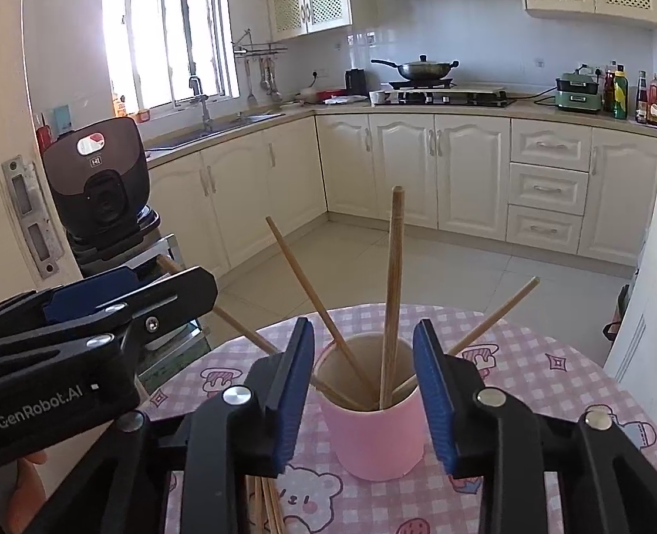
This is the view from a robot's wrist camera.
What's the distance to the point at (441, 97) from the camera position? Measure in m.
1.710 m

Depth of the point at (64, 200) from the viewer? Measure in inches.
25.7 in

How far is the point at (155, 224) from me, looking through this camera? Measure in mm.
880 mm

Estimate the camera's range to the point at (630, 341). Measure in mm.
612 mm

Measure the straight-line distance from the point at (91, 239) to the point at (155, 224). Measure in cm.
18.7 cm

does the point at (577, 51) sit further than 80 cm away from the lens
yep

